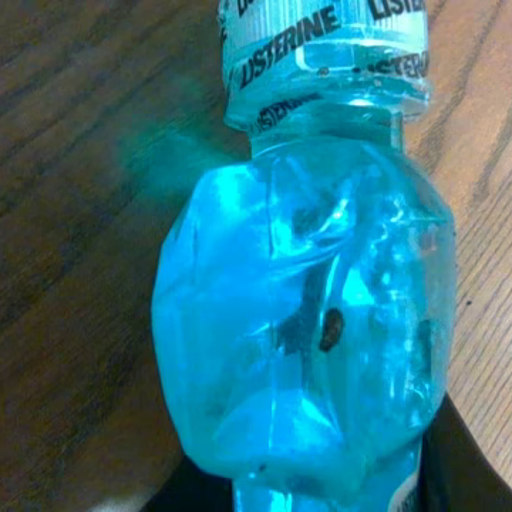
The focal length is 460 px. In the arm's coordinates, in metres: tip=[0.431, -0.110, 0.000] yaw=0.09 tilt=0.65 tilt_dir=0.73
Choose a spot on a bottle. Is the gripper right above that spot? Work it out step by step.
Bottle: at (306, 278)
Going straight down, the gripper lands at: (277, 401)
Gap right in the picture ≈ -0.018 m (as if seen from straight overhead; perspective puts the point's pixel right of the landing spot)
Gap up in the picture ≈ 0.034 m
Picture right, in the arm's axes = (cos(yaw), sin(yaw)) = (cos(0.09), sin(0.09)) = (0.996, 0.090)
Picture up, in the arm's axes = (-sin(yaw), cos(yaw)) = (-0.090, 0.996)
Move = gap right × picture right + gap up × picture up = -0.018 × (0.996, 0.090) + 0.034 × (-0.090, 0.996) = (-0.021, 0.032) m
Goal = tip + move = (0.431, -0.110) + (-0.021, 0.032) = (0.410, -0.078) m
Distance to move = √((-0.021)² + 0.032²) = 0.038 m
Lined up (within 0.02 m)? 0.038 ≥ 0.02, so no
